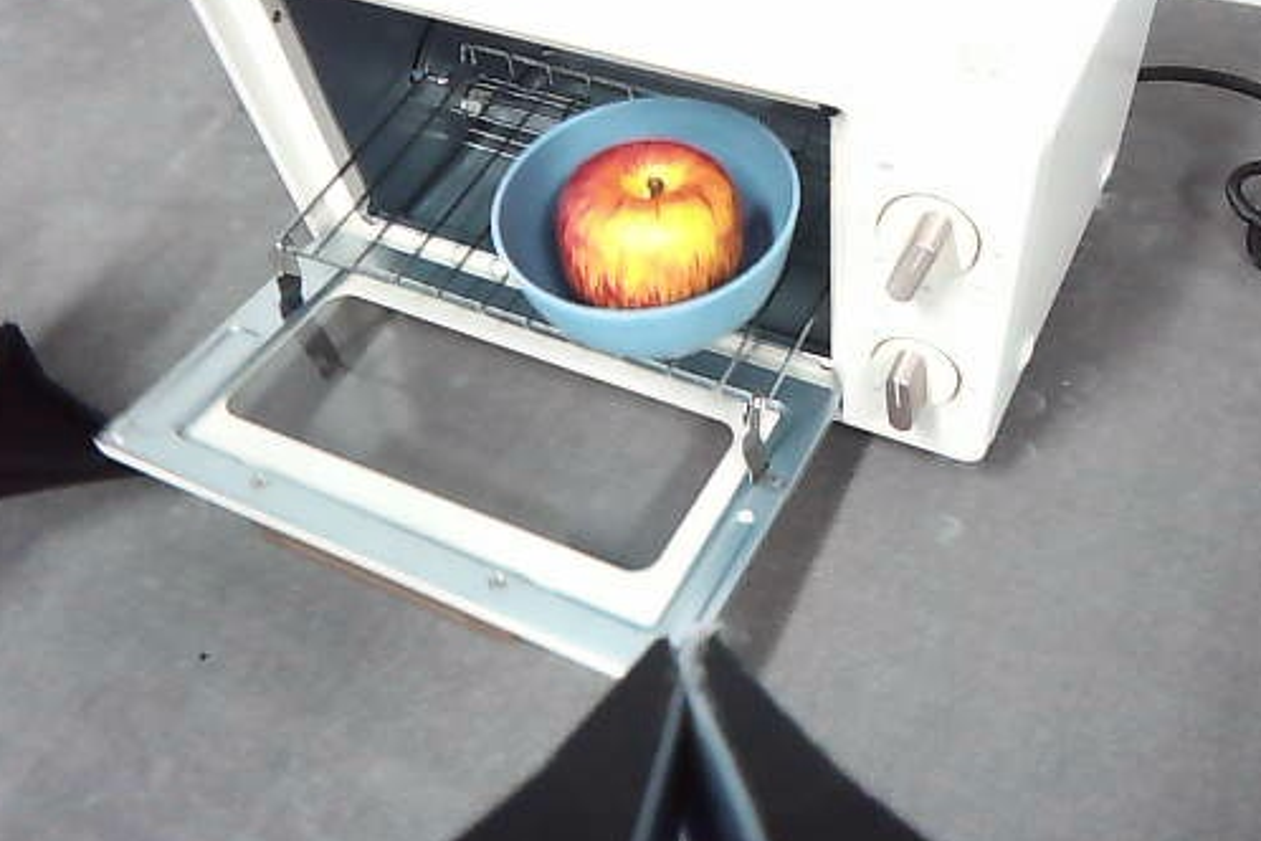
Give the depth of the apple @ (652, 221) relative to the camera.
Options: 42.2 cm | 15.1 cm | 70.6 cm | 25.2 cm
42.2 cm

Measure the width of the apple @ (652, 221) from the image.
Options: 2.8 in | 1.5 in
2.8 in

